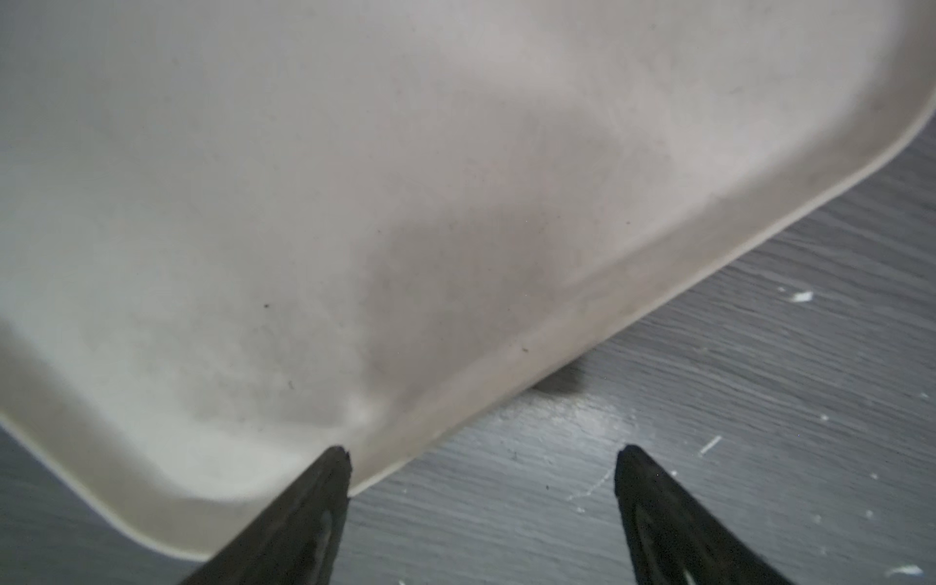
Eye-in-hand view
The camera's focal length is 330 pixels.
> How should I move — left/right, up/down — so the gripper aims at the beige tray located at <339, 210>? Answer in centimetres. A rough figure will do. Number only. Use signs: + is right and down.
(-4, -6)
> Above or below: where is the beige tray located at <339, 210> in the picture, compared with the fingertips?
above
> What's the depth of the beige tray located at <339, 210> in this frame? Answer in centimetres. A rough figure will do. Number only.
9
